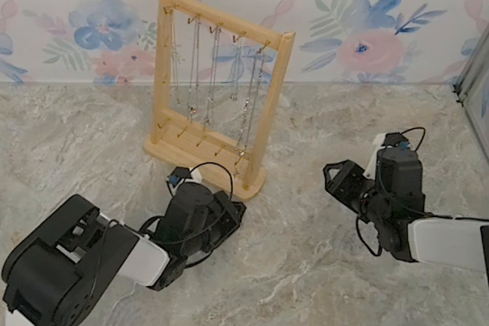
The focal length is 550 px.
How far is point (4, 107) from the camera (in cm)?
119.9
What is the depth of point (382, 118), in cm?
117.7
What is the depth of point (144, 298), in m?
0.93
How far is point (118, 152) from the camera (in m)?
1.12
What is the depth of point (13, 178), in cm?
108.3
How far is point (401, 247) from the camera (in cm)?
75.0
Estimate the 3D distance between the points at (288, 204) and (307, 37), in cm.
36.9
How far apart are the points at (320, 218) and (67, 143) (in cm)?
52.1
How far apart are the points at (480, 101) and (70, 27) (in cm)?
91.1
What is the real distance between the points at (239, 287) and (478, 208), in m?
0.49
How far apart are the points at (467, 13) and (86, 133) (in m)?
0.81
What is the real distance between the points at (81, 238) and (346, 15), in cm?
77.4
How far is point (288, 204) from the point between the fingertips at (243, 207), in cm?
9.6
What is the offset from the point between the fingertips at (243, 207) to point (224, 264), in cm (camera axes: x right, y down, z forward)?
-3.8, 9.6, -4.2
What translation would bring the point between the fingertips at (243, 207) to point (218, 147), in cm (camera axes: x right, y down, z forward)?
-4.5, -10.8, 1.3
